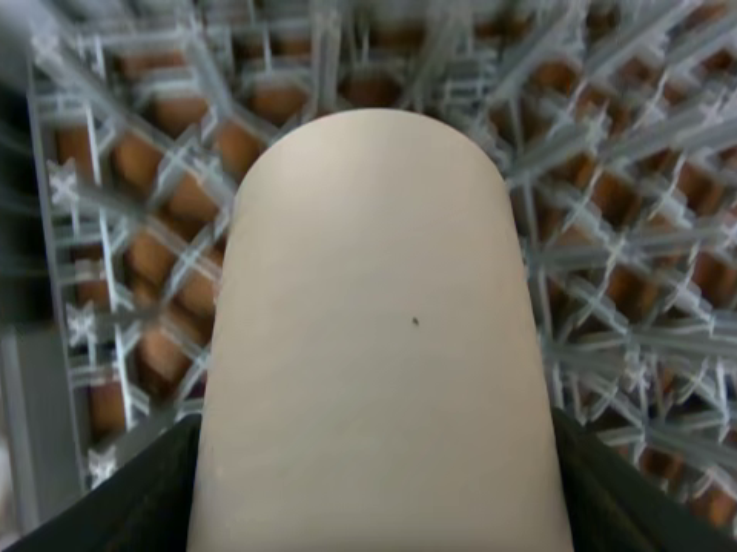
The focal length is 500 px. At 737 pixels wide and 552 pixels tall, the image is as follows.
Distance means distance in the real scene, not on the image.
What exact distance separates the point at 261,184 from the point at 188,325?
184mm

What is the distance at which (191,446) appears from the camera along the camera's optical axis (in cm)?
9.2

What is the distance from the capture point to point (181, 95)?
26.0cm

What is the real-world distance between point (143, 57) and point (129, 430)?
0.638 ft

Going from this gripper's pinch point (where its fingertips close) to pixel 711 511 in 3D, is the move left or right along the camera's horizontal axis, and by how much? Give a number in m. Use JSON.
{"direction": "right", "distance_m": 0.042}

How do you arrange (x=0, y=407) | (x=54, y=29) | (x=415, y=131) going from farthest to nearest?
1. (x=54, y=29)
2. (x=0, y=407)
3. (x=415, y=131)

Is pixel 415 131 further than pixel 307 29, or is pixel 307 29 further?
pixel 307 29

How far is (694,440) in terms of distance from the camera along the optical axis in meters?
0.286

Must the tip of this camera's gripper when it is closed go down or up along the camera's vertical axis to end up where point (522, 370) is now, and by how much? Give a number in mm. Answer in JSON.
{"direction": "up", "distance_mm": 18}

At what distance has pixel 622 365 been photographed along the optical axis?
28.3 cm

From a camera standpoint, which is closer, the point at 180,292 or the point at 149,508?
the point at 149,508

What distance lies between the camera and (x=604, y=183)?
28.1cm

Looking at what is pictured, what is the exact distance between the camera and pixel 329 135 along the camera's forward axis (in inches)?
3.82

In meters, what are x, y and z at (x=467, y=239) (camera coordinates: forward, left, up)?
(0.091, -0.018, 0.007)

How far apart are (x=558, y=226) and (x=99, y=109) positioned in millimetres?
254

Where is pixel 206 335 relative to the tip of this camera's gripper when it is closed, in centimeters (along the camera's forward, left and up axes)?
(16.9, 8.5, 0.3)

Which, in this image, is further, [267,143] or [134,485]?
[267,143]

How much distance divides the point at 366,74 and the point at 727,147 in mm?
213

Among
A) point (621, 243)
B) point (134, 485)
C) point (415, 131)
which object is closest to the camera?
point (134, 485)

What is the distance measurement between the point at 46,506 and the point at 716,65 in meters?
0.363

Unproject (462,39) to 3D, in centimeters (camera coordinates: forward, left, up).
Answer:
(26.9, -5.1, 12.9)

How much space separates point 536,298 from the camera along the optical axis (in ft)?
0.926

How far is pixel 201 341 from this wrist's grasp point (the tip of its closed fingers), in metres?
0.190

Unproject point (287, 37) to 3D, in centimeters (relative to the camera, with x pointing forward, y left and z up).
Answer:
(26.2, 4.3, 12.7)

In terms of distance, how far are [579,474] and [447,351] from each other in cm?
3.4

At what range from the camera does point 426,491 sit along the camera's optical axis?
6.9 cm

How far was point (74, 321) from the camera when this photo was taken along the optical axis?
0.829ft
